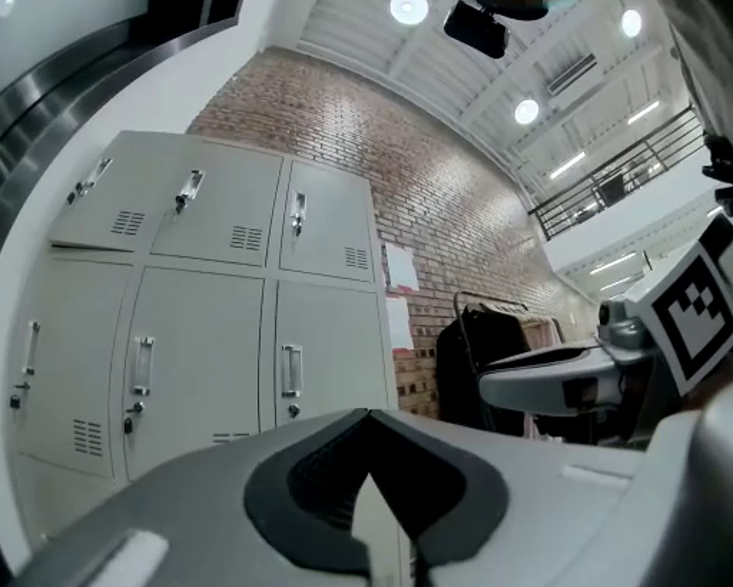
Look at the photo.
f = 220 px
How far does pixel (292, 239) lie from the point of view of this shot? 52.3 centimetres or so.
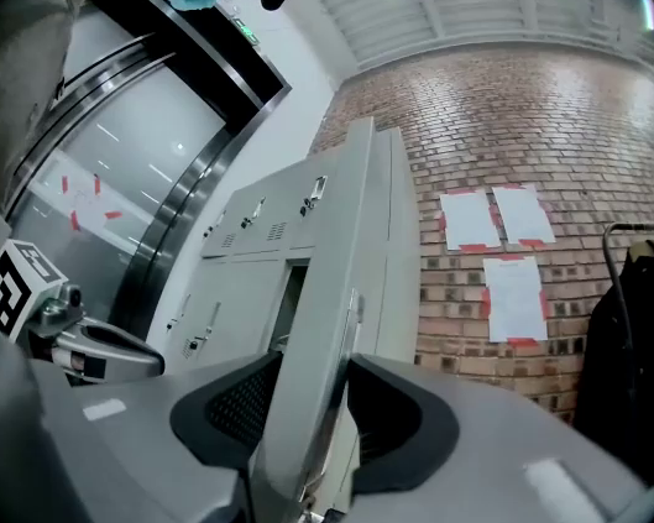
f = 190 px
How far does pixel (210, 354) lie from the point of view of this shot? 48.9 centimetres or so.
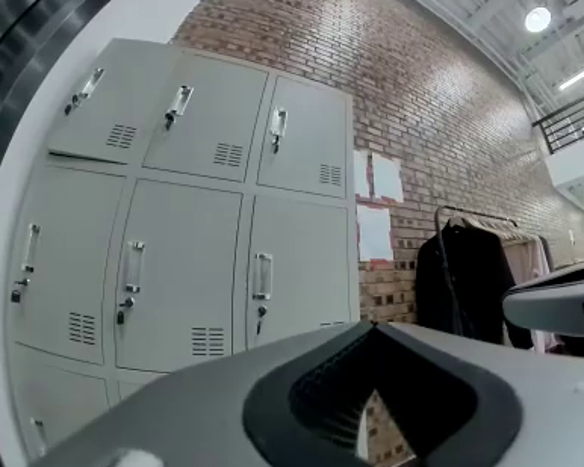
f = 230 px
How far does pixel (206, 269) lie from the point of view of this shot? 53.4 centimetres or so.
